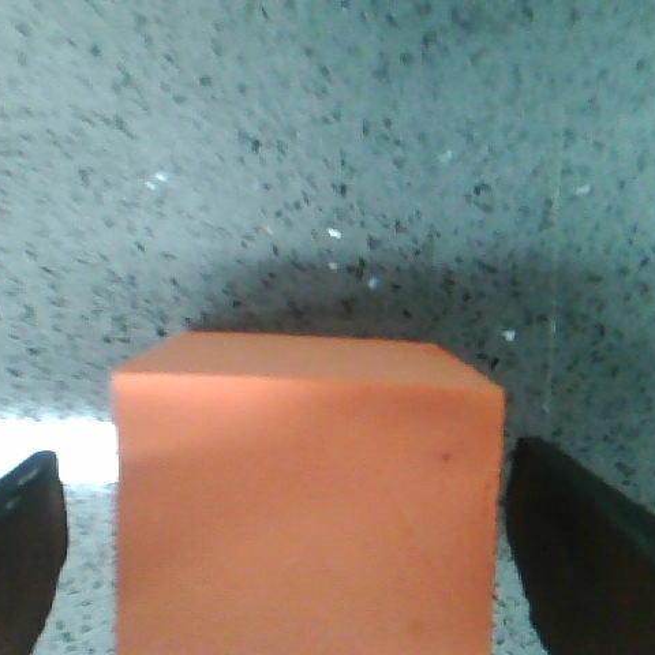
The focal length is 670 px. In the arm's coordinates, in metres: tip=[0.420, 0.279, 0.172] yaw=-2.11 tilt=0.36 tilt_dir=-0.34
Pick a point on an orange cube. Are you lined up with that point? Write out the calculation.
Orange cube: at (309, 478)
Going straight down, the gripper lands at: (302, 496)
Error right in the picture ≈ 0.002 m
Error up in the picture ≈ 0.006 m
Picture right, in the arm's axes = (cos(yaw), sin(yaw)) = (cos(-2.11), sin(-2.11)) = (-0.513, -0.858)
Picture up, in the arm's axes = (-sin(yaw), cos(yaw)) = (0.858, -0.513)
Move = error right * picture right + error up * picture up = 0.002 * (-0.513, -0.858) + 0.006 * (0.858, -0.513) = (0.004, -0.005) m
Target = tip + move = (0.420, 0.279) + (0.004, -0.005) = (0.424, 0.274) m
Distance to move = sqrt(0.004^2 + (-0.005)^2) = 0.006 m
Lined up (within 0.02 m)? 0.006 < 0.02, so yes
